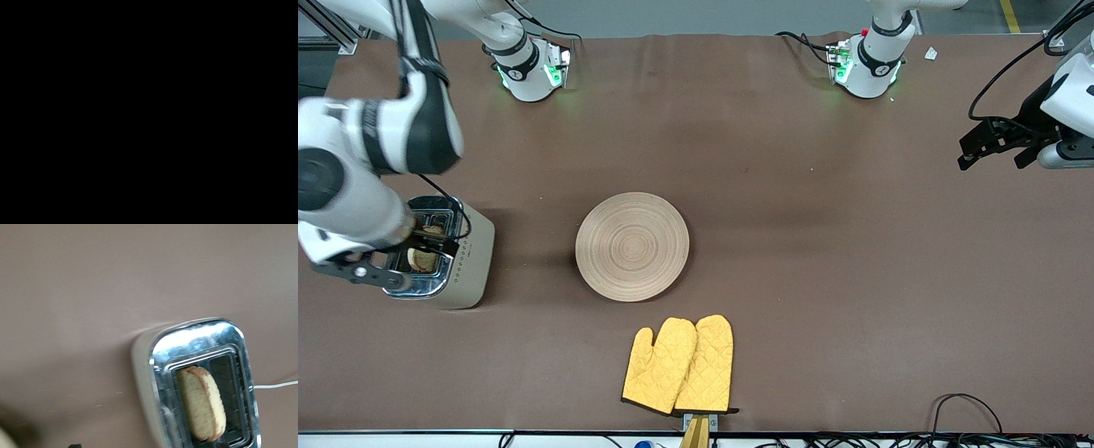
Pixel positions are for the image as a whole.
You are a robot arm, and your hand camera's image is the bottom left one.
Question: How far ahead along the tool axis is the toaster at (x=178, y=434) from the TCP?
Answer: 14.7 centimetres

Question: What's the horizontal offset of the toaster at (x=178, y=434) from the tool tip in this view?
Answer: 3.1 centimetres to the right

